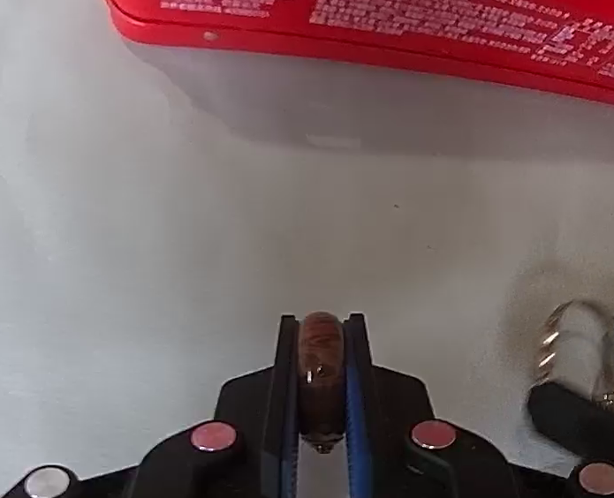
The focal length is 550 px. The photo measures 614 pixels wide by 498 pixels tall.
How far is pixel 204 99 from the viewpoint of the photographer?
0.155 meters

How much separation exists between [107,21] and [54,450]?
0.127 meters

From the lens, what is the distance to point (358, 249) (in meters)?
0.157

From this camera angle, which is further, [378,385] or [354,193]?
[354,193]

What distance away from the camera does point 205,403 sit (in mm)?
135

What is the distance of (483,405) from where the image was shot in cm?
15.7

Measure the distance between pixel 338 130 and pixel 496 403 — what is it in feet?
0.325

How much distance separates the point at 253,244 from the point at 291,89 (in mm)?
51

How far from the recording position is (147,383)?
132 mm

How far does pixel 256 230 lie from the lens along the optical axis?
5.92 inches

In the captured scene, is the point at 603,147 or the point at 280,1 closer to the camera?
the point at 280,1

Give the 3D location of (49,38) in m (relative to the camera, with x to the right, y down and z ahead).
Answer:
(-0.081, -0.063, 0.145)

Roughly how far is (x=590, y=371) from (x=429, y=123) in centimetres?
10.5

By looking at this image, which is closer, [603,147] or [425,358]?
[425,358]

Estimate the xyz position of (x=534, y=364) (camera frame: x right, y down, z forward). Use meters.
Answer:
(0.074, 0.039, 0.165)

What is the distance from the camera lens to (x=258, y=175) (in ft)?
0.506

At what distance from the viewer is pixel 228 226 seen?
148 millimetres

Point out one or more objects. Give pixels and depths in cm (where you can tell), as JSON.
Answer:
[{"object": "red tin box", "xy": [408, 4], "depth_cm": 14.2}, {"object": "brown wooden bangle", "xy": [320, 371]}]
